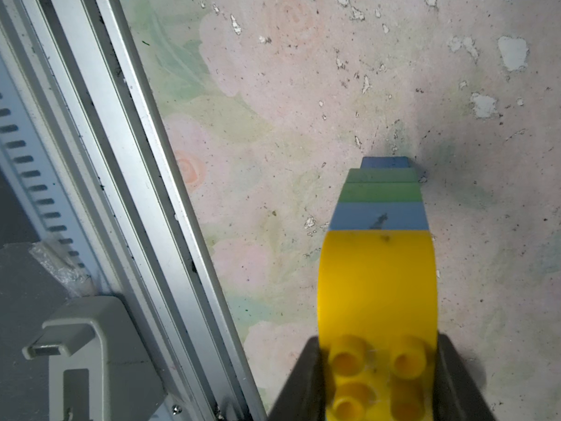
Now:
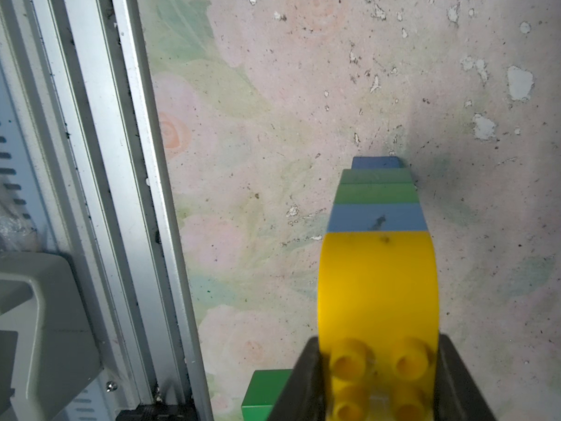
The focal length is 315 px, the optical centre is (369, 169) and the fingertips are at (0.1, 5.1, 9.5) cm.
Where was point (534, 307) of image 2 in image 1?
out of view
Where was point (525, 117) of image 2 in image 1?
[525, 86]
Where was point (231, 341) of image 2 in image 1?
[275, 354]
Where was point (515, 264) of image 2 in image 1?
[544, 240]
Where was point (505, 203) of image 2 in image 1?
[521, 178]
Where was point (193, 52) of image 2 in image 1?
[194, 90]
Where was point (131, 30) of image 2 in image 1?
[137, 82]
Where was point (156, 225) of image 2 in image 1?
[190, 255]
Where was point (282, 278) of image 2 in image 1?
[311, 288]
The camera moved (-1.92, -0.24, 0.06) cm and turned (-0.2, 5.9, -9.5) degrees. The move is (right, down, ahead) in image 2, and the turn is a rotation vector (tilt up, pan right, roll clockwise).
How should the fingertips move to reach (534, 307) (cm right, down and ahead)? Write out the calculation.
Same point in image 1: out of view, so can't triangulate
Depth by eye ≈ 27.2 cm
Right of the camera ≈ 14.2 cm
Down from the camera ≈ 11.0 cm
From the fingertips = (right, down, depth) − fingertips = (14.2, 11.0, 27.2) − (0.1, 5.1, 9.5) = (14.1, 5.9, 17.7) cm
Between the fingers? no
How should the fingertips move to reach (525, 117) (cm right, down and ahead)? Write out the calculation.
Same point in image 1: (525, 86)
Lens distortion: small
Without the rotation = (525, 86) rotated by (0.2, -5.9, 9.5) degrees = (498, 112)
Parallax in x = 498 − 525 = -27 px
Pixels from centre = 498 − 369 = 129 px
Depth = (focal length × move right − pixels from centre × move ahead) ÷ parallax = (315 × (-1.92) − 129 × 0.06) ÷ (-27) = (-604.8 − 7.74) ÷ (-27) = -612.54 ÷ (-27) = 22.7 cm
Right of the camera ≈ 11.2 cm
Down from the camera ≈ -3.6 cm
From the fingertips = (right, down, depth) − fingertips = (11.2, -3.6, 22.7) − (0.1, 5.1, 9.5) = (11.1, -8.7, 13.2) cm
Between the fingers? no
